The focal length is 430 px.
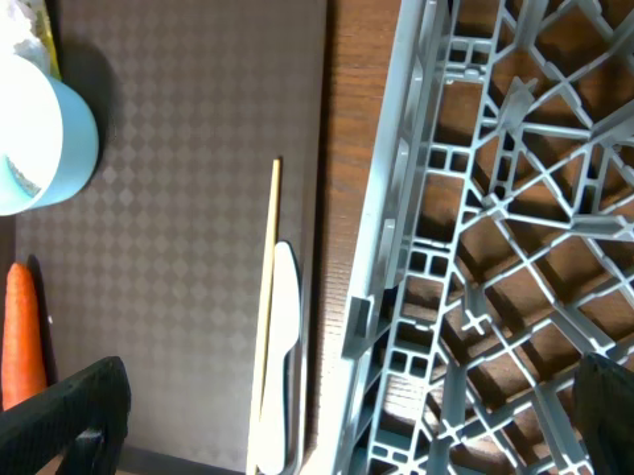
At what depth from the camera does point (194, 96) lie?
0.34 m

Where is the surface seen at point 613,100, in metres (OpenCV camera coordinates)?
(0.176, -0.081, 0.238)

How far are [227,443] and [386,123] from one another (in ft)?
0.90

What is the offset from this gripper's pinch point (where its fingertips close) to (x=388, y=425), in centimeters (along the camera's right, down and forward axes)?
(4.2, 9.6, 19.8)

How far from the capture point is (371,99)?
0.958 ft

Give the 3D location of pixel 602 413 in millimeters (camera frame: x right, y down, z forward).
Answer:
(51, 32, 72)

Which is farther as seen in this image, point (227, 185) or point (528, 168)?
point (227, 185)

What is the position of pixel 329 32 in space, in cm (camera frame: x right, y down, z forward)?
(0.9, -14.5, 30.0)

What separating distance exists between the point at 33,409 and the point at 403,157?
0.19m

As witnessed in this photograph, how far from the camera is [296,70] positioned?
1.008ft

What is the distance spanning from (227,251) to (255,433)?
0.455 feet

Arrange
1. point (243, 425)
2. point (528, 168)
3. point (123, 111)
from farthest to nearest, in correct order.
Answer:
point (123, 111), point (243, 425), point (528, 168)

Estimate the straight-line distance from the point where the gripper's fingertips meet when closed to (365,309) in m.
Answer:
0.12

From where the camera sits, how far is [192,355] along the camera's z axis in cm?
34.5

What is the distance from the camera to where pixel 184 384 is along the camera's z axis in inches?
13.71

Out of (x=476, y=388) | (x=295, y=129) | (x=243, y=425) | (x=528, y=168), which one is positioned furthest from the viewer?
(x=243, y=425)

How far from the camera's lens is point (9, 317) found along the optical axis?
0.38 metres

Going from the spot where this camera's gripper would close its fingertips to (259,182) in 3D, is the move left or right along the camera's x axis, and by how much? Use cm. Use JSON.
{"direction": "left", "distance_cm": 5.0}

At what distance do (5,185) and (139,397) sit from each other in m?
0.36

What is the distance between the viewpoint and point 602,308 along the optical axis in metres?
0.24

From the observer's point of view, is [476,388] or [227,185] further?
[227,185]

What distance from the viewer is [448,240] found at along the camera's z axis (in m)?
0.28

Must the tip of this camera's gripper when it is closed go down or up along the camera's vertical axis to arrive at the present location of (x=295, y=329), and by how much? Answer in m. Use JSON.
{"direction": "down", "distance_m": 0.031}

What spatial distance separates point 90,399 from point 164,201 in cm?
28.9

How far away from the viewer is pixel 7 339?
38.2 centimetres

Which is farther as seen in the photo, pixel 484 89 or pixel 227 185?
pixel 227 185

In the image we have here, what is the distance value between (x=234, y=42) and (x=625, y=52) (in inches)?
10.15
